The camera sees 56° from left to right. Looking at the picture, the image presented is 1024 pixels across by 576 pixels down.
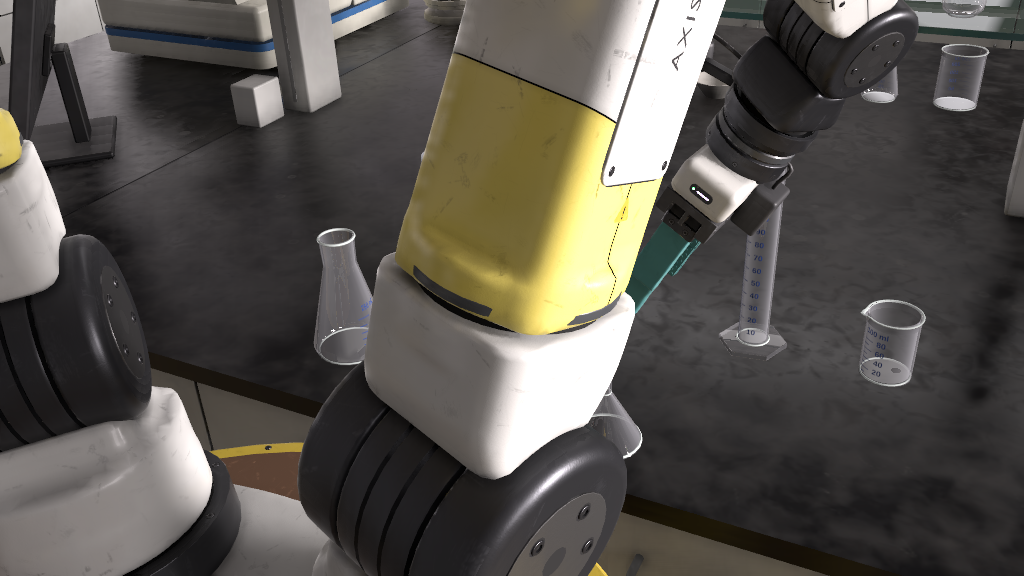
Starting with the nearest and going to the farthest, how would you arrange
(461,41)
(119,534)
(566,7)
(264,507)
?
1. (566,7)
2. (461,41)
3. (119,534)
4. (264,507)

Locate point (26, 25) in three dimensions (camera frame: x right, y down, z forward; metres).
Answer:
(-0.696, -0.376, 1.370)

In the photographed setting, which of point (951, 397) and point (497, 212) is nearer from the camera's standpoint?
point (497, 212)

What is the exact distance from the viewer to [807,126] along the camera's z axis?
2.128ft

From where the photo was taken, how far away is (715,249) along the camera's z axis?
1.244 m

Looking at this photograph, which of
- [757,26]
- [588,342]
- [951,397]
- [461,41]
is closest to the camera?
[461,41]

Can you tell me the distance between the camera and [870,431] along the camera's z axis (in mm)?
915

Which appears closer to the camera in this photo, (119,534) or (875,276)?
(119,534)

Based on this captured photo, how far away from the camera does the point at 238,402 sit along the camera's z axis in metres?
1.100

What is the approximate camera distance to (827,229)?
4.198 ft

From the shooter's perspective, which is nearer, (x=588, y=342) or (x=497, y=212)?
(x=497, y=212)

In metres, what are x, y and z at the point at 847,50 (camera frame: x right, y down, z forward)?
(0.206, -0.146, 0.587)

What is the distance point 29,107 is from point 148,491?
41.24 inches

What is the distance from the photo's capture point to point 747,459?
2.912ft

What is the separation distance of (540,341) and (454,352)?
34 millimetres

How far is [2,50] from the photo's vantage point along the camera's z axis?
329.4 centimetres

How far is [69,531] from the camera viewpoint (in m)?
0.567

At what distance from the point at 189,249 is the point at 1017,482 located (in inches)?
40.37

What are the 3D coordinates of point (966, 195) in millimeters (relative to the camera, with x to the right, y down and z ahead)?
(643, -131, 1352)

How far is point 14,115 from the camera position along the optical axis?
1.420 metres

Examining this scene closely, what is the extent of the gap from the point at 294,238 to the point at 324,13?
0.600 meters

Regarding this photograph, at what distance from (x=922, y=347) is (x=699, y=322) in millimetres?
238

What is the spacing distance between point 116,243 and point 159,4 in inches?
34.82
